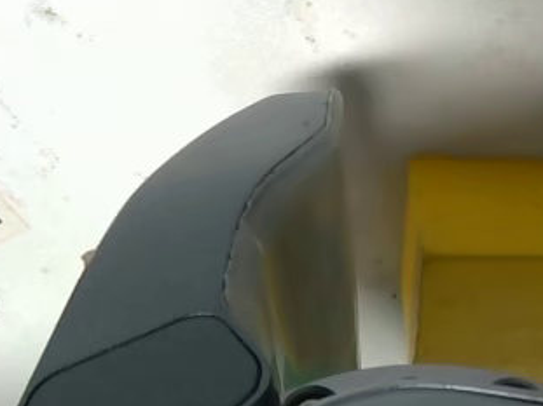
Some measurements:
**The yellow cube seen at 512,270 to pixel 391,196, how far in inches?**
1.9 inches

**Depth to the yellow cube seen at 512,270, please. Report lengths in inches.**
5.1 inches

**camera to pixel 123,18 distance pls
Report lengths in inches.**
6.0 inches

**I want to know how far pixel 500,257 is from pixel 74,218. Report lengths in inches.**
4.4 inches

**quick check: pixel 18,321 or pixel 391,196 closer to cam?**
Pixel 391,196

**How much distance lies between pixel 538,129 and pixel 472,234, point to point in inches?**
1.6 inches

